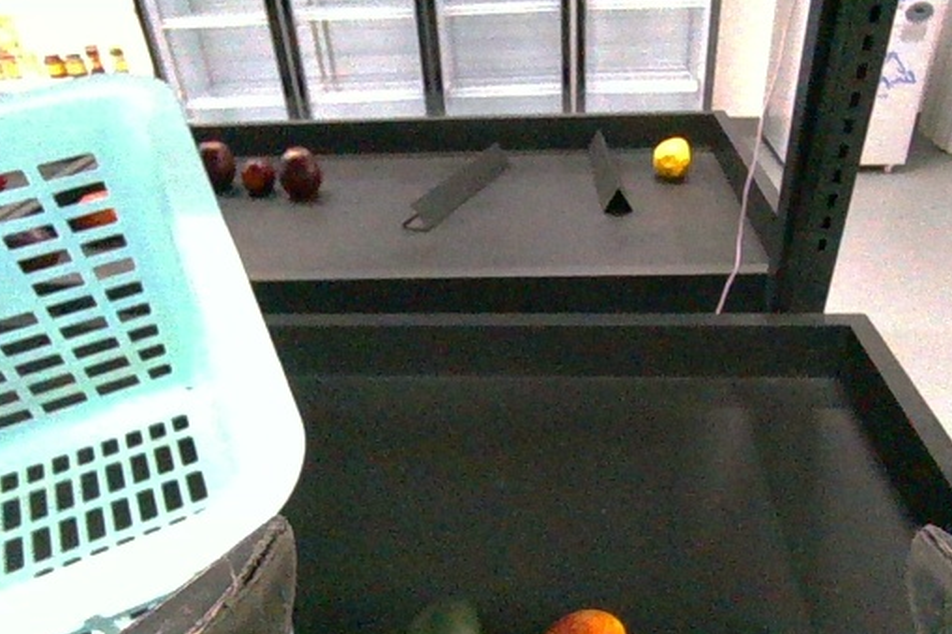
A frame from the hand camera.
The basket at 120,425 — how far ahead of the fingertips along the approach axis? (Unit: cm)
29.4 cm from the fingertips.
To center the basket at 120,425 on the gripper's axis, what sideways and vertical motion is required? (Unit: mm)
The gripper should go 259 mm left and 174 mm down.
